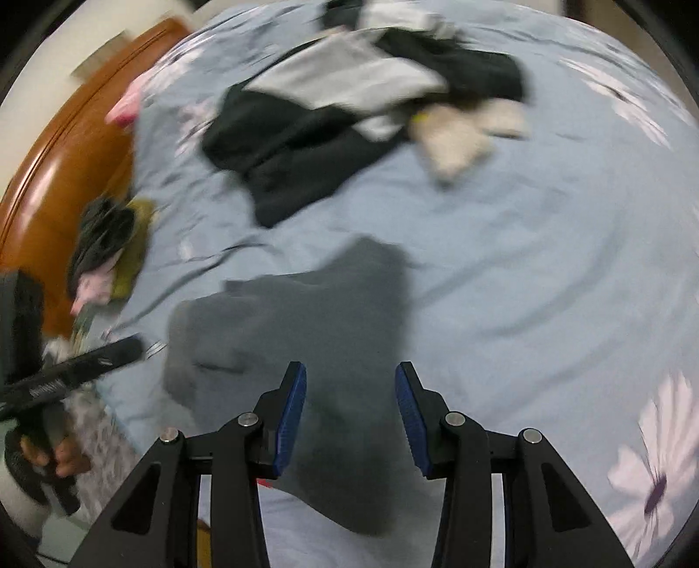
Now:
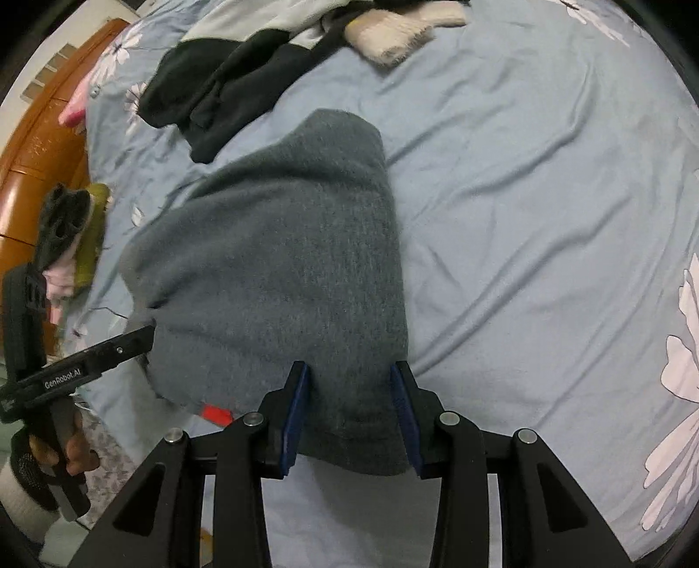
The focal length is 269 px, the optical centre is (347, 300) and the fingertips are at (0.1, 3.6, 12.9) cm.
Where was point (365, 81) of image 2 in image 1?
[424, 192]
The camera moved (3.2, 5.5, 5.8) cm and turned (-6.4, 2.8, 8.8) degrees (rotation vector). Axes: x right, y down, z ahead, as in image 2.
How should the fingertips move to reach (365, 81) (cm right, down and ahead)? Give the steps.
Match in image 1: (424, 192)
Lens distortion: too large to triangulate
Depth ≈ 18.9 cm
Right of the camera ≈ 1.7 cm
Down from the camera ≈ -20.5 cm
Offset = (right, down, depth) − fingertips = (1.7, -20.5, 18.9) − (0.1, 3.6, 12.9) = (1.6, -24.1, 6.0) cm
Would the fingertips close on that exact spot? no
